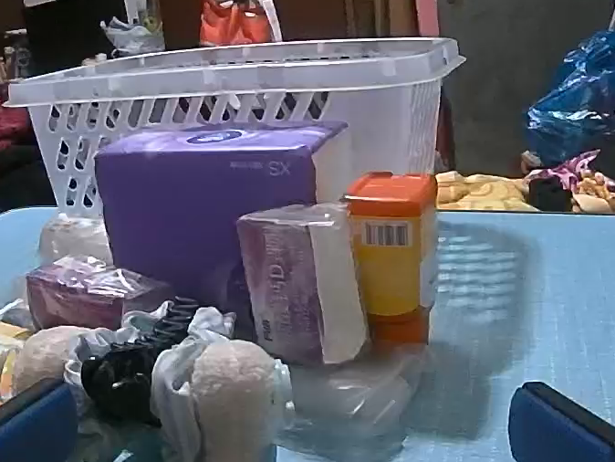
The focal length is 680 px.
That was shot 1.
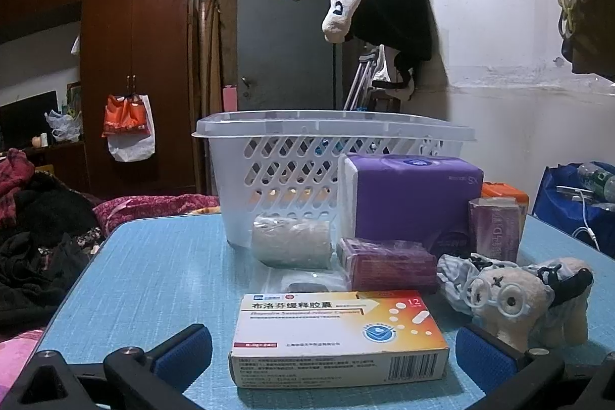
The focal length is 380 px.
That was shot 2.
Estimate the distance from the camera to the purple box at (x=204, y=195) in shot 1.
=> Around 310 mm
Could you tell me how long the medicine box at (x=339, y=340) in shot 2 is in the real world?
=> Around 121 mm
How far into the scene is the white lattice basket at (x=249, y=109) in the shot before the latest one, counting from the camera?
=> Around 357 mm
